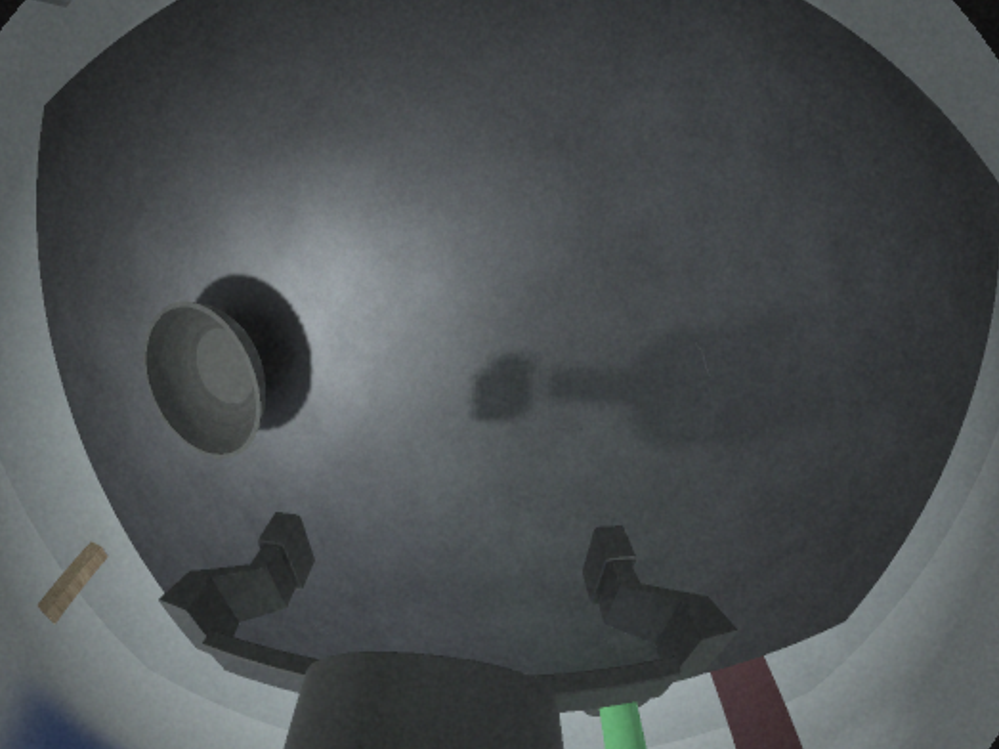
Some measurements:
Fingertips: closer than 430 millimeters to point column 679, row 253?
Yep

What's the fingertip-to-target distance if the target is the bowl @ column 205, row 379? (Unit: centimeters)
19.5

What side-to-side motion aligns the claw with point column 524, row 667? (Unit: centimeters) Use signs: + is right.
5.3

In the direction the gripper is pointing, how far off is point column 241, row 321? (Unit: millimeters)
102

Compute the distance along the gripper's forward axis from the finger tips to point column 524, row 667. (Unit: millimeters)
99

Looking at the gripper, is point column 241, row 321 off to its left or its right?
left

